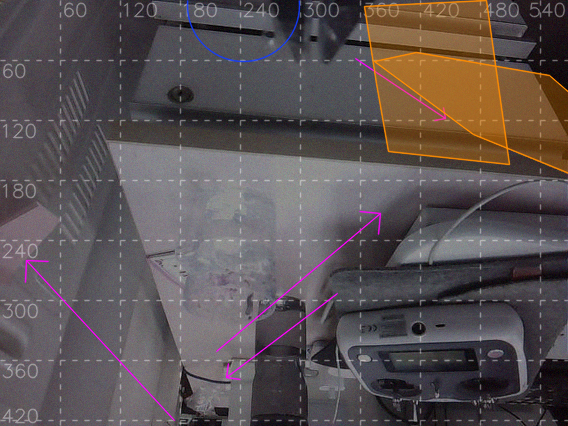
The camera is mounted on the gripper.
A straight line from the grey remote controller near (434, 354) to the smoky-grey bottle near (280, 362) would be 204 millimetres long.
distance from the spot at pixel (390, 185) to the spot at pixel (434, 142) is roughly 67 millimetres
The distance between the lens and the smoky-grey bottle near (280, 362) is 516 millimetres.
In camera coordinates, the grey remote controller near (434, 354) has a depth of 383 millimetres.
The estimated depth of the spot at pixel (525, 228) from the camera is 326 millimetres.
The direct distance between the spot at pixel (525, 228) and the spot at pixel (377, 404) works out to 594 millimetres.
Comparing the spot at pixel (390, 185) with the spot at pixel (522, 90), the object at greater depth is the spot at pixel (522, 90).
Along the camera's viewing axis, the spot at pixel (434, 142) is 379 millimetres out.
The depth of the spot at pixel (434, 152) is 348 millimetres.
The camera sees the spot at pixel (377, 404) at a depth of 795 millimetres.
